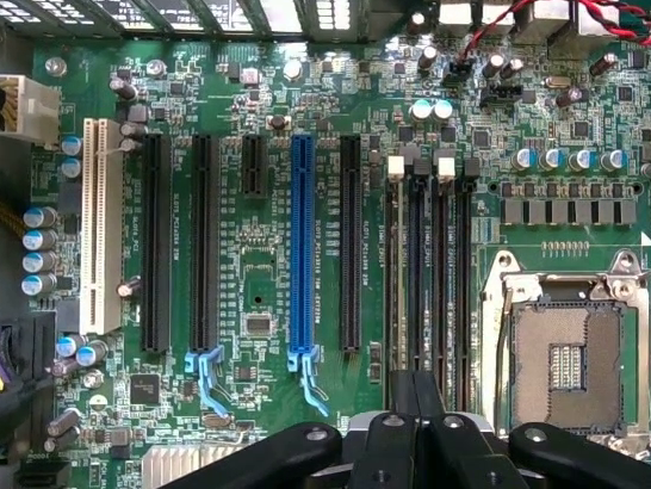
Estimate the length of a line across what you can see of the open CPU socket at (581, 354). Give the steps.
True size ≈ 7.8 cm
Endpoints: (480, 355), (648, 354)
Apparent size = √((648 - 480)² + (355 - 354)²) = 168 px
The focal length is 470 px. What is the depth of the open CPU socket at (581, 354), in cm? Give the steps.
Depth = focal length × true size / apparent size = 470 × 7.8 / 168 = 21.8 cm
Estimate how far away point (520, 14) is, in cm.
19.7
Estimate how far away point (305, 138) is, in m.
0.20
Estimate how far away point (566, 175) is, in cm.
21.2
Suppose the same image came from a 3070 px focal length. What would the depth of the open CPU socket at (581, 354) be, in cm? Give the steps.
Depth = focal length × true size / apparent size = 3070 × 7.8 / 168 = 142.5 cm
